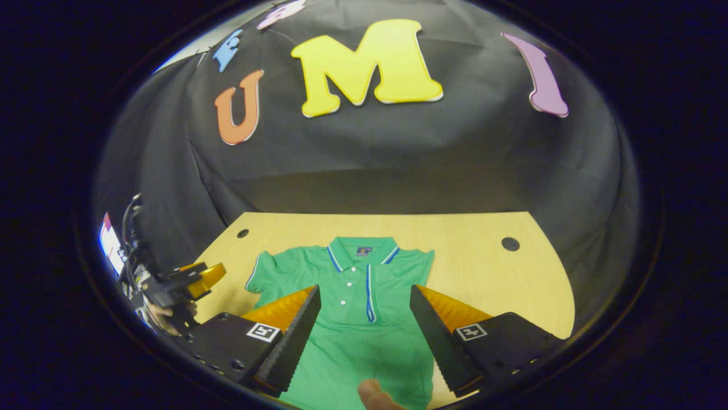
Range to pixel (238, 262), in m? Maybe 0.43 m.
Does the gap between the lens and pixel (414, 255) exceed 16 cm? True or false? true
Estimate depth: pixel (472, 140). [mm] Depth: 334 mm.
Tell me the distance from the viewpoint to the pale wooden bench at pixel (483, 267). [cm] Somewhere near 32 cm.
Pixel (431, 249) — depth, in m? Estimated at 0.40 m.
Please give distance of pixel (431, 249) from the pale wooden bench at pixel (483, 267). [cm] Approximately 14 cm.
